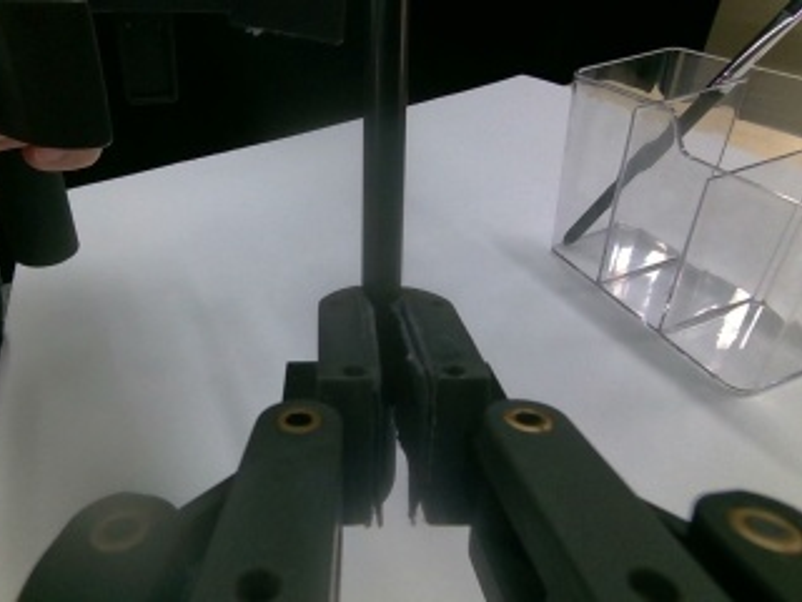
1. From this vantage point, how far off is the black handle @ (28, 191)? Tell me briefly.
About 183 mm.
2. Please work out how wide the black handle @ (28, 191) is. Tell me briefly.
22 mm
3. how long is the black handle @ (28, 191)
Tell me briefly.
I'd say 41 mm.
